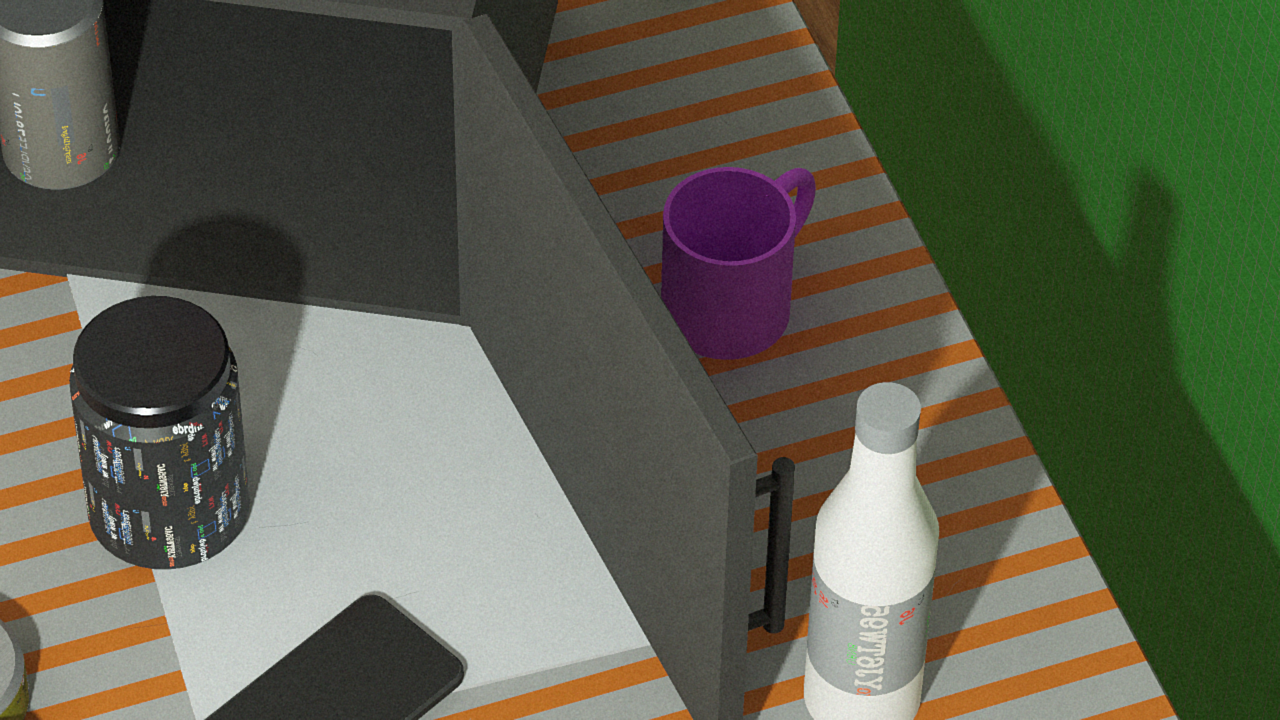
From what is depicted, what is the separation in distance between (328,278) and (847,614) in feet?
1.355

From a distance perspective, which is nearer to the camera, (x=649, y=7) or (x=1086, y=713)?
(x=1086, y=713)

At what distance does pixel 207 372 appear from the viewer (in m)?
2.100

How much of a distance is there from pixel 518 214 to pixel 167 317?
18.6 centimetres

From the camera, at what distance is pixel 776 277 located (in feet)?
7.380

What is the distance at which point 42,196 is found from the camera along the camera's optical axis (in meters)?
2.342

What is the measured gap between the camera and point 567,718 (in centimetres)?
213.0

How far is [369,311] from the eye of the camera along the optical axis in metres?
2.298

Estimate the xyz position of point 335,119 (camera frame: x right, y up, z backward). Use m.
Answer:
(-0.173, 0.137, -2.383)

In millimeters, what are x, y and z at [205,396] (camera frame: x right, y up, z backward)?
(-217, -18, -2094)

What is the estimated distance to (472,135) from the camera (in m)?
2.161

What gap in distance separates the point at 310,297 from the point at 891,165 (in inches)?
30.72

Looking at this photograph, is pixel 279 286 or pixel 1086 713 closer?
pixel 1086 713

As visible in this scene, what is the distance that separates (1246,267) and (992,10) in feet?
1.210

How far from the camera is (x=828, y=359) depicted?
90.00 inches

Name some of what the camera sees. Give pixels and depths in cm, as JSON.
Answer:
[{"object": "mug", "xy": [732, 257], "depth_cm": 232.3}]

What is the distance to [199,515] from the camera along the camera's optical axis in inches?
84.67

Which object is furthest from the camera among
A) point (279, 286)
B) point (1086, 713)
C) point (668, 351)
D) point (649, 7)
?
point (649, 7)
